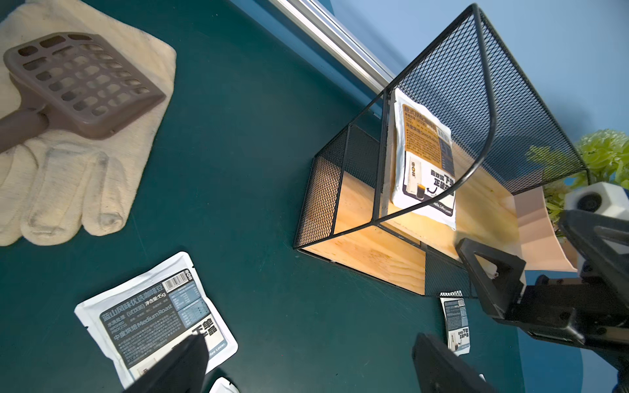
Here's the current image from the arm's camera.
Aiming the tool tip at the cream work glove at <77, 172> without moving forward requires 224 mm left and 22 mm up.
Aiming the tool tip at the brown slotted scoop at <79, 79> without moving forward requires 226 mm left and 97 mm up.
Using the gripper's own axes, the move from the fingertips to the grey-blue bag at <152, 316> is 156 mm left, 99 mm down and 86 mm forward.
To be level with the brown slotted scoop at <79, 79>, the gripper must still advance 183 mm.
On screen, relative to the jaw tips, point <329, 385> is lower.
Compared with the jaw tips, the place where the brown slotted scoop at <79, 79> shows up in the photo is higher.
